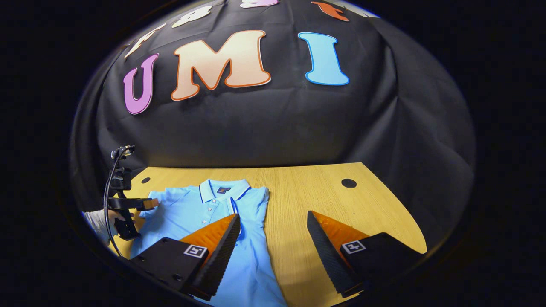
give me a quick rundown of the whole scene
A fisheye camera looks over two black and orange gripper jaws at a wooden table with a light blue collared shirt on it. Behind the table is a black cloth backdrop with colorful letters, including U, M and I. Another dark device with a cable is at the left edge of the table.
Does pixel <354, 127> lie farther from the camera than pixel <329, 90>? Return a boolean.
True
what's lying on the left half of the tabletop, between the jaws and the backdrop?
a light blue collared shirt
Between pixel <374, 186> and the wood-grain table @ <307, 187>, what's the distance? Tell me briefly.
It comes to 23.9 cm.
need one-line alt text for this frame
Fisheye view of a light blue collared shirt on a wooden table, with gripper jaws in front and colorful letters on a black backdrop.
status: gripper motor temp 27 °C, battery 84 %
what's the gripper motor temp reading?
The gripper motor temp is 27 °C.
